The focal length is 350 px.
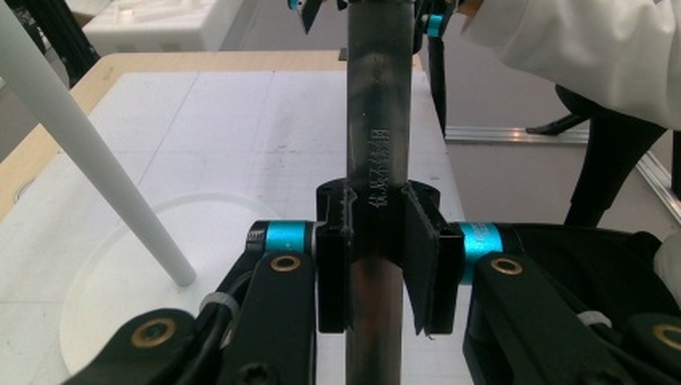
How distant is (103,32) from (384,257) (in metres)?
1.873

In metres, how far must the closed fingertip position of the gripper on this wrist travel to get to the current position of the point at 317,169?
0.312

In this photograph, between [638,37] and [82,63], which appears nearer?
[638,37]

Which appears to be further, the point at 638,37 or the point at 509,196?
the point at 509,196

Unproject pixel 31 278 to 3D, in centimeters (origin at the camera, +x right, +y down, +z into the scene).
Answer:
(-29.8, 8.3, 33.3)

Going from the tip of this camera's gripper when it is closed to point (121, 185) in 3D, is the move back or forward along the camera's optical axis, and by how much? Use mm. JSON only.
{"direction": "forward", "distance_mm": 104}

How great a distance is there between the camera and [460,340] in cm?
29.0

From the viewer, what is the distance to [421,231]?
0.079 m

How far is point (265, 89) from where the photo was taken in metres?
0.535

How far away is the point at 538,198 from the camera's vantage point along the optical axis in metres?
1.151

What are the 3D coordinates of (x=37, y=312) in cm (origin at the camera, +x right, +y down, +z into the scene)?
(-27.3, 10.8, 31.2)

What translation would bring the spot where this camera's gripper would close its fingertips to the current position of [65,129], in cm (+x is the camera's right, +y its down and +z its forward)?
(-15.0, -4.0, 6.3)

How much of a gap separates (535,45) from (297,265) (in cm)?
39.0

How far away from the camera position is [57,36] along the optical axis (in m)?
1.153

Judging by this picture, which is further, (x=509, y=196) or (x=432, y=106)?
(x=509, y=196)

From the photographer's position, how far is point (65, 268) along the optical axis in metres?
0.339

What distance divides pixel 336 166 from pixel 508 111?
1.279 meters

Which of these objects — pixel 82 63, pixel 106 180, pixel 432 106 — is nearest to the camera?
pixel 106 180

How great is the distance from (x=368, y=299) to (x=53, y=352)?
1.087ft

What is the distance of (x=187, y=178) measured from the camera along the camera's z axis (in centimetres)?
41.5

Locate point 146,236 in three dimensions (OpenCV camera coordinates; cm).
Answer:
(-14.2, 3.2, 25.4)

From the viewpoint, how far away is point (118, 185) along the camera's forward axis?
215 millimetres

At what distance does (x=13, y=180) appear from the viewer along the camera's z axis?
16.44 inches

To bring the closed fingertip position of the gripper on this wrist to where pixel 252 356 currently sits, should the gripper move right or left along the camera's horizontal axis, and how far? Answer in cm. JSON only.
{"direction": "left", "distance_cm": 2.2}

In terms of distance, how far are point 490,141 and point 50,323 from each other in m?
1.355

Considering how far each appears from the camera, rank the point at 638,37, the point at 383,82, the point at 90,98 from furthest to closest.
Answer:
the point at 90,98 → the point at 638,37 → the point at 383,82
